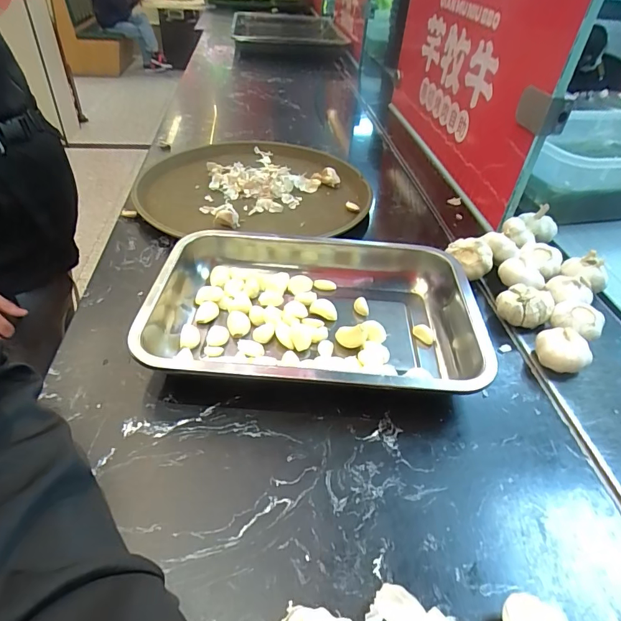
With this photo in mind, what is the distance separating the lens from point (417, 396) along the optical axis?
0.392 m

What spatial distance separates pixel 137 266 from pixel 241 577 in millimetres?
342

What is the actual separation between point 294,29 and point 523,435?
1.992 ft

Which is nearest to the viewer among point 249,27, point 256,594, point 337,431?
point 256,594

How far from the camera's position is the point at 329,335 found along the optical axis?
1.435 ft

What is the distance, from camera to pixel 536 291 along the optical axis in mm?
448

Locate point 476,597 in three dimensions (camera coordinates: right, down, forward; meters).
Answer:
(0.106, 0.184, 0.280)

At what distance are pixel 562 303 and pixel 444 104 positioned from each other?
36.0cm

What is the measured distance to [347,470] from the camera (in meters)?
0.342

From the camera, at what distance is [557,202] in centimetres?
56.7

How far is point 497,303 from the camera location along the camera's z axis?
18.16 inches

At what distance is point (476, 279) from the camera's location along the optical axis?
0.501m

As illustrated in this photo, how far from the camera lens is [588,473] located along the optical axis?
0.344 m

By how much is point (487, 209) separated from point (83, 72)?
1480mm

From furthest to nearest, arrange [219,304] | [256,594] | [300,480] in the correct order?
[219,304] > [300,480] > [256,594]

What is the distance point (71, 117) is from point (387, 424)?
190.1 cm

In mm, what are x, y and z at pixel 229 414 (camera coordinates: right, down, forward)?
(-68, 88, 371)

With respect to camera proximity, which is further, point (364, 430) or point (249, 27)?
point (249, 27)

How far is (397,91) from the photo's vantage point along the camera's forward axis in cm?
77.7

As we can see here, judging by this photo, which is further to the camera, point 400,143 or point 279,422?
point 400,143

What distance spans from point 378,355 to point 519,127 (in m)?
0.316

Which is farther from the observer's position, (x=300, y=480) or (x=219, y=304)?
(x=219, y=304)

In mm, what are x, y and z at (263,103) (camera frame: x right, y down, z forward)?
(-77, -340, 721)
